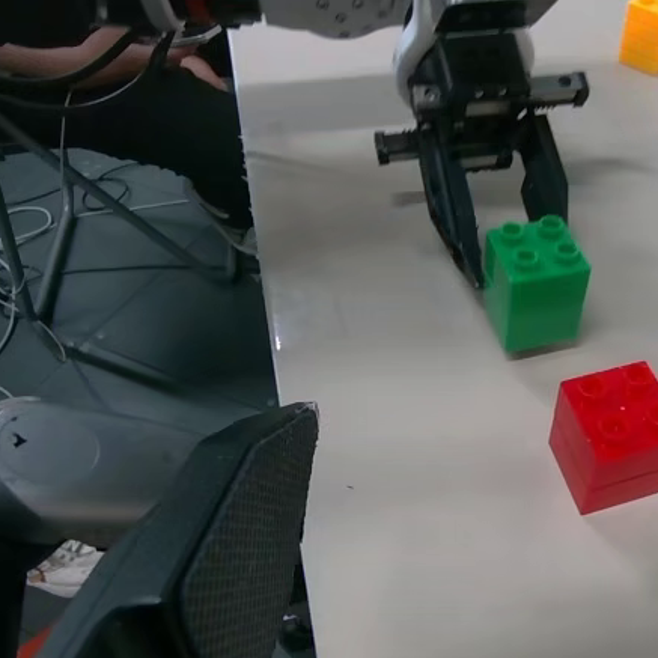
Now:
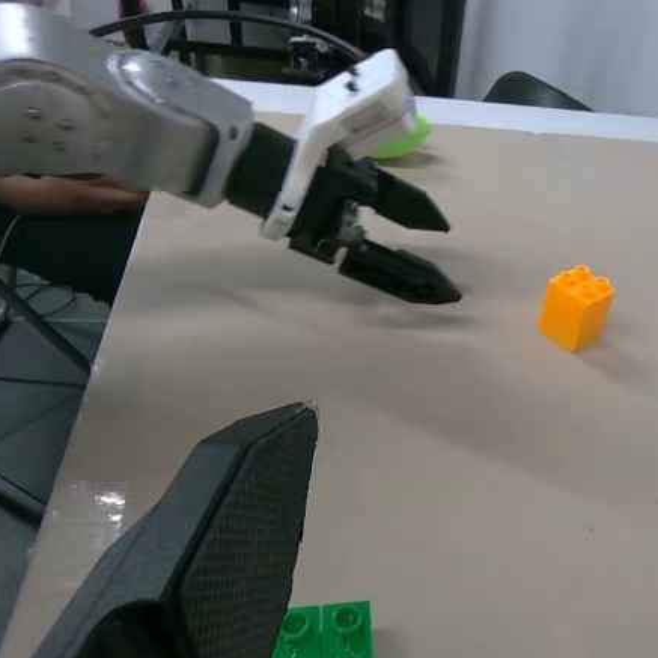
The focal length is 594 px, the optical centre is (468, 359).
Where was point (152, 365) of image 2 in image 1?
[291, 131]
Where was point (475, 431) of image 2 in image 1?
[582, 144]
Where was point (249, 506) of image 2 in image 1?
on the gripper
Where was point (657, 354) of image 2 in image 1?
out of view
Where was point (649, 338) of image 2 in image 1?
out of view
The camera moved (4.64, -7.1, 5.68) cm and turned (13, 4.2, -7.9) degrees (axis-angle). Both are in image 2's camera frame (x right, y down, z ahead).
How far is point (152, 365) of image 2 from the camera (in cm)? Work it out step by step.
Match in image 1: (291, 131)
Lens distortion: small
Without the rotation = (291, 131) rotated by (-13, -4.2, 7.9) degrees = (278, 248)
Shift in x = 278 − 152 = 126 px
Pixels from centre = 278 − 468 = -190 px
Depth = (focal length × move right − pixels from centre × move ahead) / shift = (594 × 4.64 − (-190) × 5.68) / 126 = (2756.16 − (-1079.2)) / 126 = 3835.36 / 126 = 30.4 cm
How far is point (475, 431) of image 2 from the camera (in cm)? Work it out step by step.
Match in image 1: (582, 144)
Lens distortion: small
Without the rotation = (582, 144) rotated by (-13, -4.2, 7.9) degrees = (550, 302)
Shift in y = 302 − 431 = -129 px
Pixels from centre = 302 − 359 = -57 px
Depth = (focal length × move down − pixels from centre × move ahead) / shift = (594 × (-7.1) − (-57) × 5.68) / (-129) = (-4217.4 − (-323.76)) / (-129) = -3893.64 / (-129) = 30.2 cm
